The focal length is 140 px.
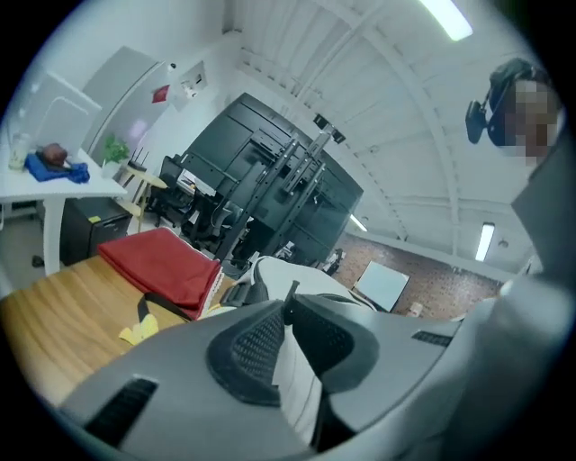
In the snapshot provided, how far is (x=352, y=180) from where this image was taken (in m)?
1.052

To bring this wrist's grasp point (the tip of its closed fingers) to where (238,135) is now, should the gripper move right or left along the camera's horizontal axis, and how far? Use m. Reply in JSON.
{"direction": "left", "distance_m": 0.331}

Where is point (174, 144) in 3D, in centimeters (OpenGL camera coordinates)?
(-199.6, 147.3, -171.5)

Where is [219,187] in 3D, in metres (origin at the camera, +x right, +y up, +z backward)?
(-0.402, 0.238, -0.719)

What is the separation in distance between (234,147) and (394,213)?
413.4cm

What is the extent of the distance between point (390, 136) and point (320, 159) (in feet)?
5.647

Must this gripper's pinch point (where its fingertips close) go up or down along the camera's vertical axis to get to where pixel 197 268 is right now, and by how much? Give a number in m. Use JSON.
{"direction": "down", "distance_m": 0.086}

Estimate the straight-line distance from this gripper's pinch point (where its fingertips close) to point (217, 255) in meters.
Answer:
0.660

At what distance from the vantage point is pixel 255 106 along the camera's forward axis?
0.760 m

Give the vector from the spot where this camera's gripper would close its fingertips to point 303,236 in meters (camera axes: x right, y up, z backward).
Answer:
(0.094, 0.002, -0.779)

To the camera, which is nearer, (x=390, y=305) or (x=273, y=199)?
(x=273, y=199)

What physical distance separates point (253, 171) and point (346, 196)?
0.738 metres

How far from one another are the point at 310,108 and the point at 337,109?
0.538 metres

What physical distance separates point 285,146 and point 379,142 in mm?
2086

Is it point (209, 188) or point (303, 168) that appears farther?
point (209, 188)

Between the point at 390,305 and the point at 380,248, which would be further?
the point at 380,248

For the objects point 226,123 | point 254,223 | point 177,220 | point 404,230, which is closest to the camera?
point 226,123

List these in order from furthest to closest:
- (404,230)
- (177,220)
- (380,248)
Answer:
(380,248)
(404,230)
(177,220)

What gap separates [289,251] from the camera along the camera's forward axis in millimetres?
3303

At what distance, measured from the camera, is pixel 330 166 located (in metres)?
0.958

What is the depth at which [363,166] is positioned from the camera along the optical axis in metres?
2.536

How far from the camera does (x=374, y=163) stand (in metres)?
2.259

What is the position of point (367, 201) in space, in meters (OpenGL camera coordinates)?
(2.315, 0.802, -3.587)

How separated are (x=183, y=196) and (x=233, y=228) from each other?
255.6 centimetres

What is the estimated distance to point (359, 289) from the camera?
3.523 meters

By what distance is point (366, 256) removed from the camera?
459.5cm

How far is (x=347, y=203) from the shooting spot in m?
1.034
